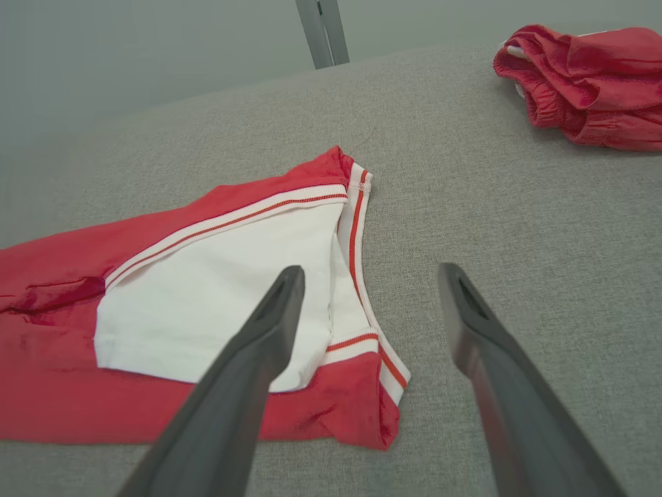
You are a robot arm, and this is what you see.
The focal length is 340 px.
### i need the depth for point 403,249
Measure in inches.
8.3

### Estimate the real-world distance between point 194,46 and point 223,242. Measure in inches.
25.4

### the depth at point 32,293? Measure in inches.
9.7

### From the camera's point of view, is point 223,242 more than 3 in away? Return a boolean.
True

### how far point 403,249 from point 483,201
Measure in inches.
2.5

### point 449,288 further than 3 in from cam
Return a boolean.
True

